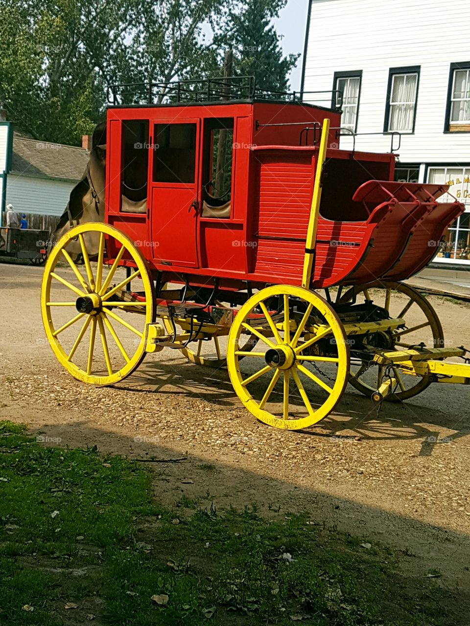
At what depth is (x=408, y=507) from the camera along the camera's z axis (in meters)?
6.16

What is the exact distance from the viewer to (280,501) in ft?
20.0

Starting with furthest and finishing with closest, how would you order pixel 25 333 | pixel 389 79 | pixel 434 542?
1. pixel 389 79
2. pixel 25 333
3. pixel 434 542

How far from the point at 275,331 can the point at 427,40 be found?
20.6 metres

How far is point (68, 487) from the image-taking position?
5977mm

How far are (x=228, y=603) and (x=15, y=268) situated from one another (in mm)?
20903

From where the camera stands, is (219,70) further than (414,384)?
Yes

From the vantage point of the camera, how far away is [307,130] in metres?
7.93

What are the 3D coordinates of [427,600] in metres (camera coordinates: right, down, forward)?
(1.11, 1.65, 4.65)

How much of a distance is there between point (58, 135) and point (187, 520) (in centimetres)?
5452

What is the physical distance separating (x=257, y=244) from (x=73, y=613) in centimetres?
484

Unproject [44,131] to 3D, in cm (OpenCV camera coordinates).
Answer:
(-1343, -1284, 5716)

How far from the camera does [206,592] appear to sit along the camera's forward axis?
4.52m

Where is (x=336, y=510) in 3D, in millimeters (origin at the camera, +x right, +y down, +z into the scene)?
(747, 1460, 5980)

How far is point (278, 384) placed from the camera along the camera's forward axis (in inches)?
405

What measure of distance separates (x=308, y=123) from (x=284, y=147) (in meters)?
0.32

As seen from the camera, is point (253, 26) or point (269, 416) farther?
point (253, 26)

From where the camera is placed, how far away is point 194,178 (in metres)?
8.71

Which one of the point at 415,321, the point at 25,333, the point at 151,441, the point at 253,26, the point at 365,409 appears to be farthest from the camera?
the point at 253,26

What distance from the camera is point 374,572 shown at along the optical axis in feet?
16.2

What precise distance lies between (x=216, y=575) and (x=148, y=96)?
618cm

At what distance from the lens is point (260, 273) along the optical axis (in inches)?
329

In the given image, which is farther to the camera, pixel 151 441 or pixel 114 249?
pixel 114 249
